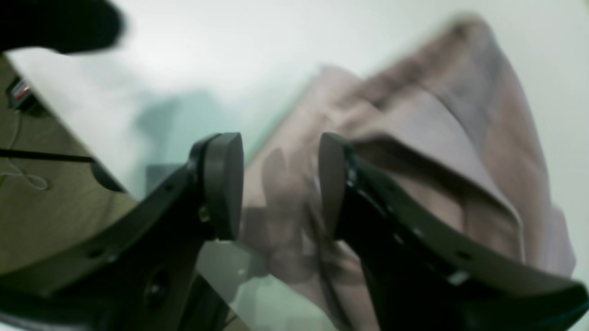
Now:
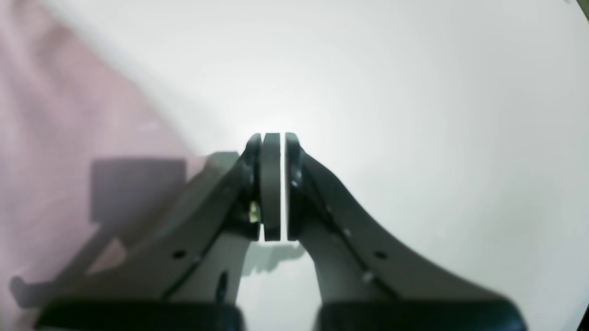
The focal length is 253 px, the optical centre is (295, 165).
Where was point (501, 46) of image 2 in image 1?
out of view
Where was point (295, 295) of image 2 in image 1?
[587, 262]
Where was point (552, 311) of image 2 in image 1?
out of view
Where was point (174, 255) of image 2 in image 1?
on the gripper
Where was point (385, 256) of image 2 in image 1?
on the gripper
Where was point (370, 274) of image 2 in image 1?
on the gripper
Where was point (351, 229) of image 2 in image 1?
on the gripper
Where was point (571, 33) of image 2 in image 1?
out of view
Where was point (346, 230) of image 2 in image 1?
on the gripper
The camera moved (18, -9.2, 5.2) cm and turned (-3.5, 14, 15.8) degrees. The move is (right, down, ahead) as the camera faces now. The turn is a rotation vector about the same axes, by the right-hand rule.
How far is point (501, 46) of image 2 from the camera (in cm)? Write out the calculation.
Match in image 1: out of view, so can't triangulate
Estimated depth ~ 23.0 cm
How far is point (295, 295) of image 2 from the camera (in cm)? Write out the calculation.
Match in image 1: (587, 262)
Lens distortion: too large to triangulate
Estimated depth ~ 18.7 cm
